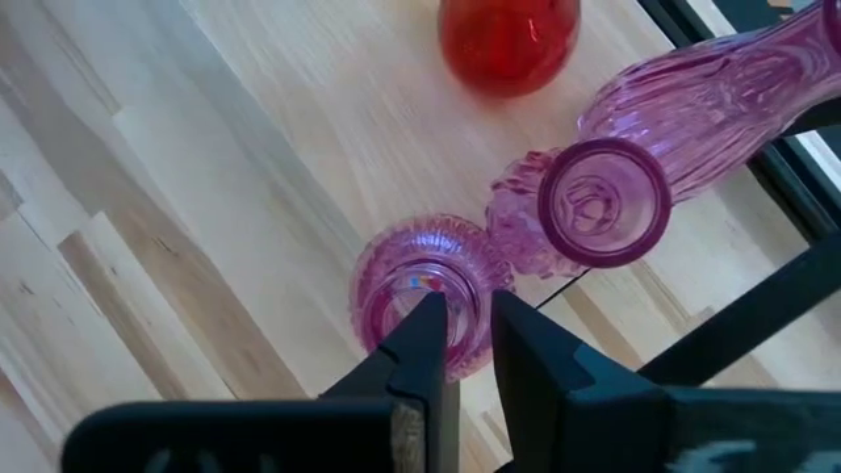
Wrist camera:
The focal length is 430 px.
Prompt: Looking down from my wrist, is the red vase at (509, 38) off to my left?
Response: No.

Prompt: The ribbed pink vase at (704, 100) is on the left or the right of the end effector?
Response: Right.

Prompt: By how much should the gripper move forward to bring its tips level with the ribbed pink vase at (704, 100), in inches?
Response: 1.9 in.

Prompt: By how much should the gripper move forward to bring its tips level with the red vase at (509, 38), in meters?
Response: 0.106 m.

